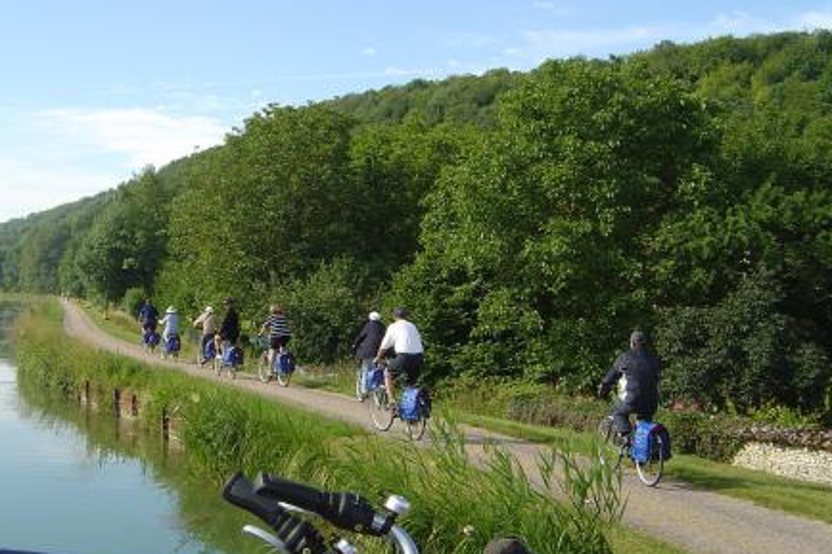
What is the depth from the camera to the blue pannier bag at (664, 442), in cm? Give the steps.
Opposite edges: (662, 424), (661, 459)
Physical size across the view ≈ 35.2 cm
Apparent size = √((662 − 661)² + (459 − 424)²) = 35 px
Focal length ≈ 1080 px
Distance = focal length × physical size ÷ apparent size = 1080 × 35.2 ÷ 35 = 1086.2 cm
